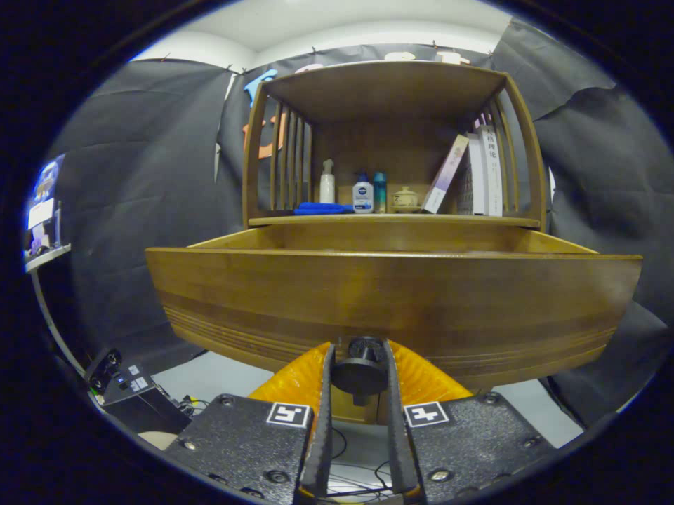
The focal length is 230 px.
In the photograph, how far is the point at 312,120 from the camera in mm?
616

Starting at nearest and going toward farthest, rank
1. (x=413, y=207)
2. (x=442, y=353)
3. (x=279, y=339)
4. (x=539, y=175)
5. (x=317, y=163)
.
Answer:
(x=442, y=353) < (x=279, y=339) < (x=539, y=175) < (x=413, y=207) < (x=317, y=163)

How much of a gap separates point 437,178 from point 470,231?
23.7cm

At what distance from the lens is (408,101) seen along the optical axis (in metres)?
0.462

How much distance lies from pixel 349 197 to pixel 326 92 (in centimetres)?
38.3

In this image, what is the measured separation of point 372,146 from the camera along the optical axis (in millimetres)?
636

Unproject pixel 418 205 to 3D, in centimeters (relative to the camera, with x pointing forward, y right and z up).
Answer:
(62.1, 23.7, 15.9)

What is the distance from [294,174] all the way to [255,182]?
0.590ft

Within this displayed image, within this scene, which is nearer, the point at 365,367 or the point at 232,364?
the point at 365,367

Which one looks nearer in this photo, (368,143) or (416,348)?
(416,348)

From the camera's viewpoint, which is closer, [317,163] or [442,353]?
[442,353]

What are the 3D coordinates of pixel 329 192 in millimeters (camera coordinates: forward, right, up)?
(657, -25, 206)

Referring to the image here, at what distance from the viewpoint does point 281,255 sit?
145 mm

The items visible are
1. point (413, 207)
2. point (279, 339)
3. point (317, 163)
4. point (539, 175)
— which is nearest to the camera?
point (279, 339)

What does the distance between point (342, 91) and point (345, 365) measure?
639 millimetres

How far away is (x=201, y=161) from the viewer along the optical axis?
0.937m

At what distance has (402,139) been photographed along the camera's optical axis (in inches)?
23.80

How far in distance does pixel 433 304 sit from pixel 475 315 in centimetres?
3.2

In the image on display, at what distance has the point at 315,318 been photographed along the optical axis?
0.149m

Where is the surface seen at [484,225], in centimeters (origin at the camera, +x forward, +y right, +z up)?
(31.9, 24.4, 5.4)

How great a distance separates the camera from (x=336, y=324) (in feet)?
0.477

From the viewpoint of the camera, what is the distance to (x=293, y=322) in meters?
0.154

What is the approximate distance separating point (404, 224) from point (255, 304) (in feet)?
0.908
